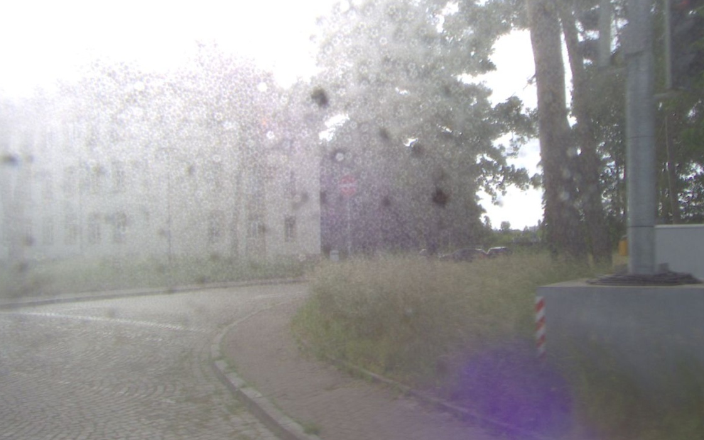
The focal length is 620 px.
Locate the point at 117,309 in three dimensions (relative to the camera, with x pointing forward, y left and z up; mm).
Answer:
(16392, 6098, -2256)

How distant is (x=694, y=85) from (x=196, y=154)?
1655 inches

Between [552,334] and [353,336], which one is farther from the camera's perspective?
[353,336]

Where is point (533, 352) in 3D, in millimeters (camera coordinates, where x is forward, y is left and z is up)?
(4797, -1450, -1014)

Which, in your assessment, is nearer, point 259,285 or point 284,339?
point 284,339

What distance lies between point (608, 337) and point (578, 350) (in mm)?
246

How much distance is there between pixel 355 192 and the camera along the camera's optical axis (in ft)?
55.0

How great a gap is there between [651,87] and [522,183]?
17733mm

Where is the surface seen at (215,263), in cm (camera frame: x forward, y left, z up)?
(2971, 645, -203)

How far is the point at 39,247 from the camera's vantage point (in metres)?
51.2

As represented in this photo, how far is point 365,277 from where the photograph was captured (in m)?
9.31

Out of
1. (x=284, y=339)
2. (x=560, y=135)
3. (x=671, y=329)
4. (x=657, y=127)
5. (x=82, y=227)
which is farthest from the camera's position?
(x=82, y=227)

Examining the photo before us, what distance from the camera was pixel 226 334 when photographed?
1106cm

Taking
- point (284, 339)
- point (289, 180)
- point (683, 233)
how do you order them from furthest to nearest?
point (289, 180) → point (284, 339) → point (683, 233)

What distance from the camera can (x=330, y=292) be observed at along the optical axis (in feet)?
33.6

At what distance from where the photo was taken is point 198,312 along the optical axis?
1550cm

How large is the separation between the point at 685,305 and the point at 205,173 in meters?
42.9

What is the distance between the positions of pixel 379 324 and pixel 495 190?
14224 millimetres

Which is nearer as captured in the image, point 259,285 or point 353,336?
point 353,336

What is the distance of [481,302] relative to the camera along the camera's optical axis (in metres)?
5.72

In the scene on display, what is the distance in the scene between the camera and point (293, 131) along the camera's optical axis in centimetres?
5340

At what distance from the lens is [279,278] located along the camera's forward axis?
3093 cm

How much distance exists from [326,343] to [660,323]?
16.4 ft
